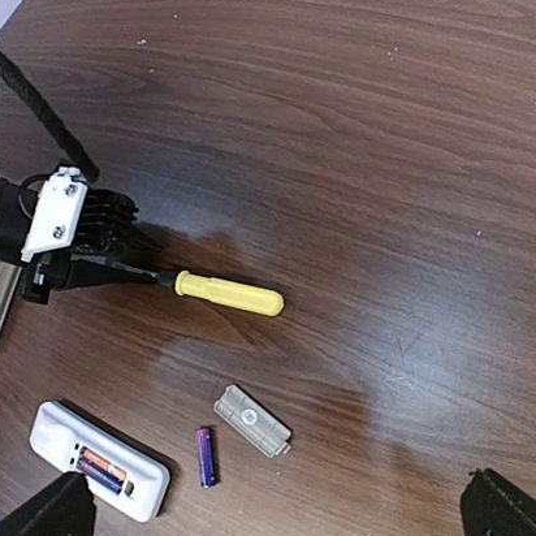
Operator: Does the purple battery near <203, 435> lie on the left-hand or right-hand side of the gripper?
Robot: Left
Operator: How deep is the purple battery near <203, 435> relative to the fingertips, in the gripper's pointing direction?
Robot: ~163 mm
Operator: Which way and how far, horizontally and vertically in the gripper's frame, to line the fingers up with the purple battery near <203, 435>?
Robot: 51 mm to the left; 141 mm down
